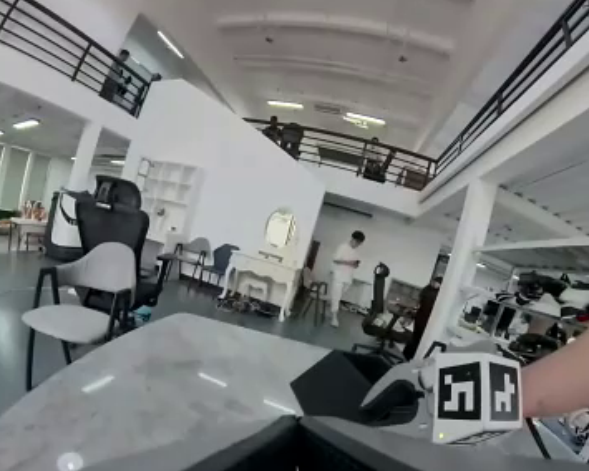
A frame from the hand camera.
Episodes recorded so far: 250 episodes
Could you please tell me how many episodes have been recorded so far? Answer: 250 episodes
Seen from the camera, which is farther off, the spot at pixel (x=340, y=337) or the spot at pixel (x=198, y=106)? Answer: the spot at pixel (x=198, y=106)
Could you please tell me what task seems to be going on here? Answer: A hand-held gripper with a marker cube seems to be held near a table, but no specific task is clear.
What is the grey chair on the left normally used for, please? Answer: Sitting on
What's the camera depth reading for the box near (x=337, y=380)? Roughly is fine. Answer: 40 centimetres
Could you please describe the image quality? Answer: Slightly blurry, with wide-angle distortion
